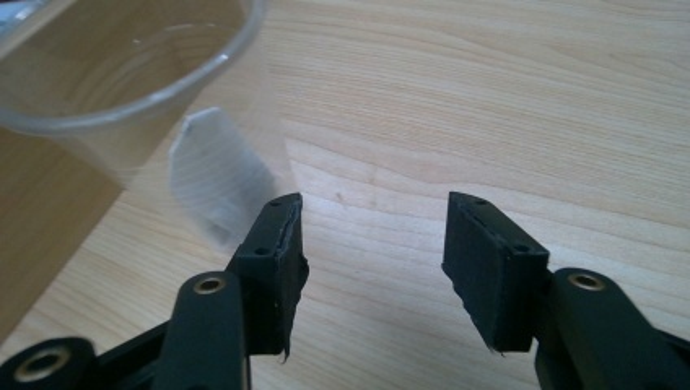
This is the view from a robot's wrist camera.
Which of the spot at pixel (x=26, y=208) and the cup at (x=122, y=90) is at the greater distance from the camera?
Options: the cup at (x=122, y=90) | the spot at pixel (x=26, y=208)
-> the cup at (x=122, y=90)
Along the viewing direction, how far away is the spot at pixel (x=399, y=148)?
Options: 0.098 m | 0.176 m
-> 0.176 m
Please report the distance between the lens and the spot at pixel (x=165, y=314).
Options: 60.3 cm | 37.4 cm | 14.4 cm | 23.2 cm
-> 14.4 cm
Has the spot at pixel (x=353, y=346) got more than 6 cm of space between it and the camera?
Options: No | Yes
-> Yes
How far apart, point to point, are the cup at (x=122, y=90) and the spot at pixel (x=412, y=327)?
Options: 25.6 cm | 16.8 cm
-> 16.8 cm
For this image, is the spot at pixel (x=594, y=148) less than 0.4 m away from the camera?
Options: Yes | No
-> Yes
